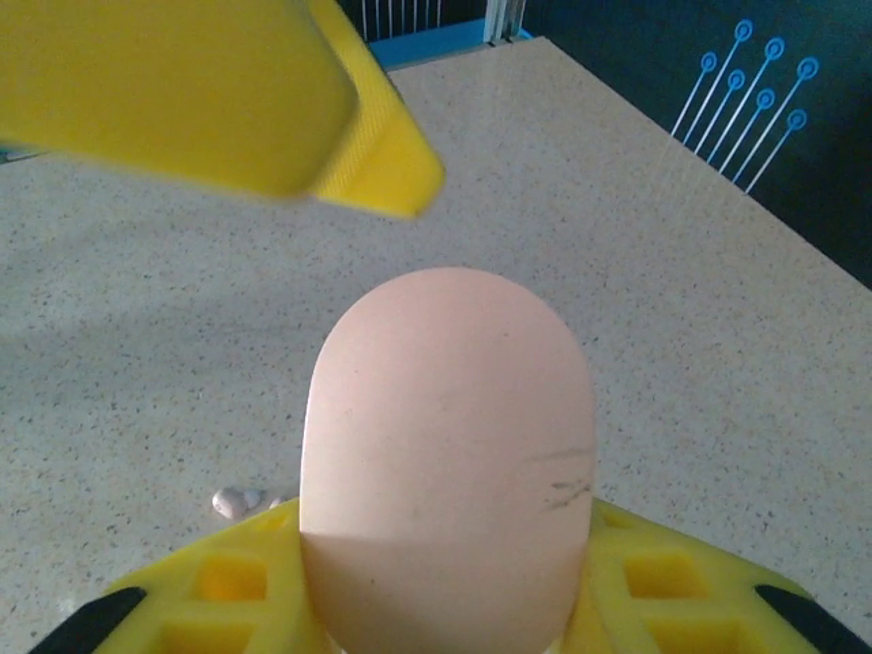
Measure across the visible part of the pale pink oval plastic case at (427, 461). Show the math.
Real size ≈ 4.0 cm
Opposite edges: (303, 461), (594, 461)
Apparent size = 594 − 303 = 291 px
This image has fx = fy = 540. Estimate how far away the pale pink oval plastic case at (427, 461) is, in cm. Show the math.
Distance = focal length × real size ÷ apparent size = 540 × 4.0 ÷ 291 = 7.4 cm
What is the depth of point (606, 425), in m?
0.389
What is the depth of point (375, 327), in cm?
7.3
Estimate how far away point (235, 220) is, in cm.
48.7
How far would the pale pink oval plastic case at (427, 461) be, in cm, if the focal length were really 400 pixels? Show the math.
Distance = focal length × real size ÷ apparent size = 400 × 4.0 ÷ 291 = 5.5 cm
